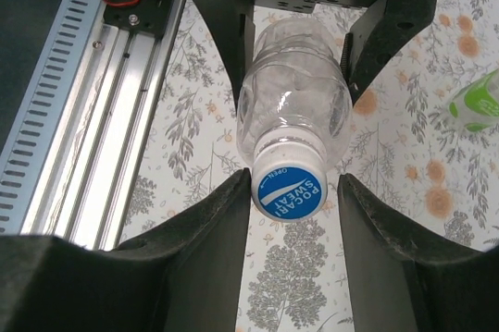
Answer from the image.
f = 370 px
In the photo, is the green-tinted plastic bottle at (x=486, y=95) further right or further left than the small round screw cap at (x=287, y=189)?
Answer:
right
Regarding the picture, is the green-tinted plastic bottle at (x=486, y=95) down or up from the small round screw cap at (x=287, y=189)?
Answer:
up
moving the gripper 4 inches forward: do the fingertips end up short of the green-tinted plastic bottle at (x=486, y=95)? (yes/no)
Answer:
Yes
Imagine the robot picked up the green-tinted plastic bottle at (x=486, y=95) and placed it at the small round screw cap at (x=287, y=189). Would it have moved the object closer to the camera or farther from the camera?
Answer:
closer
